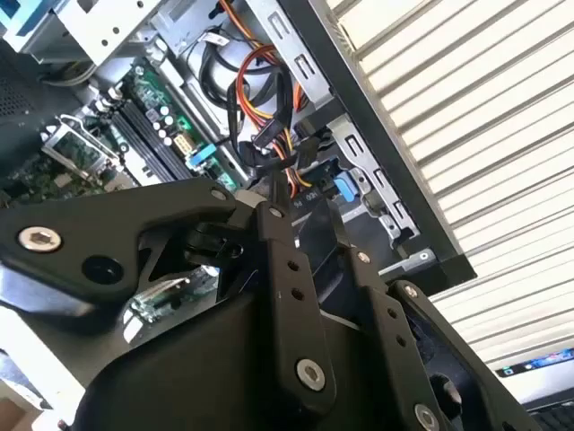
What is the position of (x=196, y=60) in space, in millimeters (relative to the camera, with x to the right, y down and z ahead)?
(-87, -150, 344)

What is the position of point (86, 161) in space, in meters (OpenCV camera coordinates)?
(-0.226, -0.061, 0.398)

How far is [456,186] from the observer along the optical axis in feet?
1.19

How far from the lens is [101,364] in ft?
0.21

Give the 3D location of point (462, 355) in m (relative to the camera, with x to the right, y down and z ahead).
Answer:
(0.047, 0.038, 0.094)

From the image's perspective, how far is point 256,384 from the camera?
0.07 metres

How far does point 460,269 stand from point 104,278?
0.20 meters

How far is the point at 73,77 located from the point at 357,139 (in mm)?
323

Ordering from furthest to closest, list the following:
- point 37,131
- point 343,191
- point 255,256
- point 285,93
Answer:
point 37,131, point 285,93, point 343,191, point 255,256

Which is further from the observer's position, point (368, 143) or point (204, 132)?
point (204, 132)

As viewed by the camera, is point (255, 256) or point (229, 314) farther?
point (255, 256)

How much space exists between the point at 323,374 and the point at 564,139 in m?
0.38

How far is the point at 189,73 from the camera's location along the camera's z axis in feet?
1.16

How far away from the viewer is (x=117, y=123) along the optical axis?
369mm

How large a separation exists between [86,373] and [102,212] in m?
0.03

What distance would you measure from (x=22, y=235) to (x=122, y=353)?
0.093 ft

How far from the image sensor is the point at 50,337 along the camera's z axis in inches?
2.46

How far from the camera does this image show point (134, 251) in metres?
0.07

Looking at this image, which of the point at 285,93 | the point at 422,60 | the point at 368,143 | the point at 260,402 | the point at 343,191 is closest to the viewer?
the point at 260,402

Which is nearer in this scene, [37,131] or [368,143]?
[368,143]

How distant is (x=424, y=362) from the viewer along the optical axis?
104 millimetres

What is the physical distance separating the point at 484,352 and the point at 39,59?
1.783 feet

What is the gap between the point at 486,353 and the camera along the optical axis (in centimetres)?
45.2
